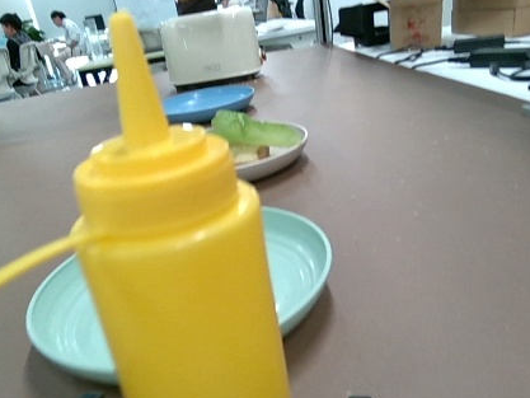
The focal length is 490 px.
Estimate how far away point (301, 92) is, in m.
0.951
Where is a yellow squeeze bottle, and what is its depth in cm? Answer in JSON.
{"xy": [176, 262], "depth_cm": 10.2}
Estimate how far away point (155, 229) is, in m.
0.100
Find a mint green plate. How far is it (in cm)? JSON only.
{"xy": [62, 323], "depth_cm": 30.7}
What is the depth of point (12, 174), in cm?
71.1
